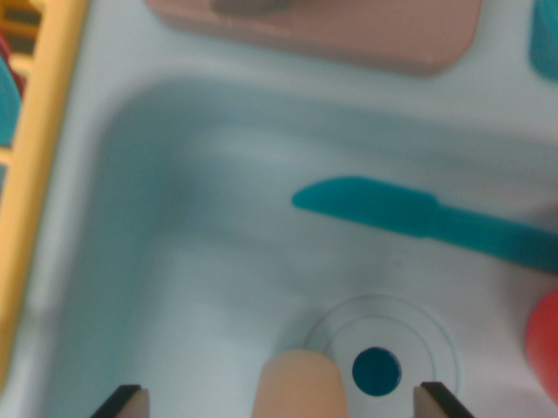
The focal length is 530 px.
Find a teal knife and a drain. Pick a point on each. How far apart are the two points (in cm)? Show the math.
Teal knife: pixel (375, 208), depth ≈ 20.3 cm
Drain: pixel (376, 369), depth ≈ 20.4 cm
Offset in the image plane ≈ 6.1 cm
Depth offset = 20.4 − 20.3 = 0.1 cm
Total distance = √(offset in the image plane² + depth offset²) = √(6.1² + 0.1²) = 6.1 cm
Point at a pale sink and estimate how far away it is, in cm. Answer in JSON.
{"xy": [174, 287], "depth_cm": 20.6}
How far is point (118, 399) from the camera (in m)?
0.132
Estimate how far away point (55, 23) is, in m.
0.137
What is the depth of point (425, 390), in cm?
13.8
